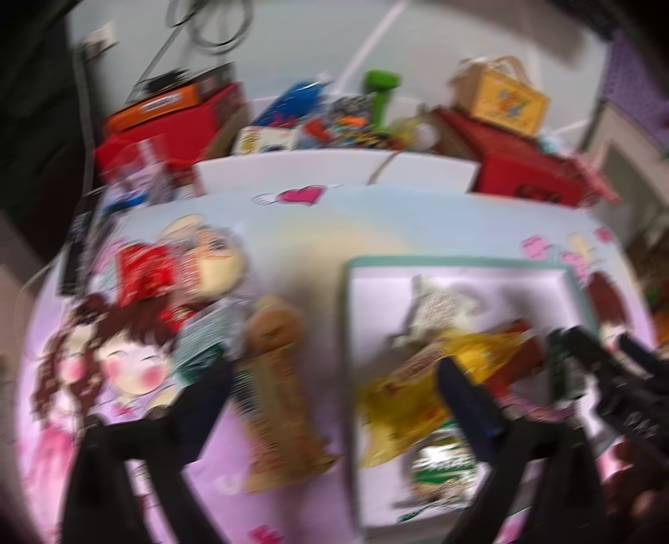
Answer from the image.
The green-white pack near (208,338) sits 15.0 centimetres from the camera.
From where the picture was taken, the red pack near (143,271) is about 18.8 centimetres away.
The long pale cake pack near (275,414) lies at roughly 13.5 centimetres from the camera.
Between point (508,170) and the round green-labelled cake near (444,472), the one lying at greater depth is point (508,170).
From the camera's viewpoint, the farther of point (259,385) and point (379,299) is point (379,299).
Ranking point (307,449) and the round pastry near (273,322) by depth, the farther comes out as the round pastry near (273,322).
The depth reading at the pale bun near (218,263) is 19.0 centimetres.
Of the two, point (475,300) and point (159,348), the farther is point (475,300).
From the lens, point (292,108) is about 41.9 centimetres away.
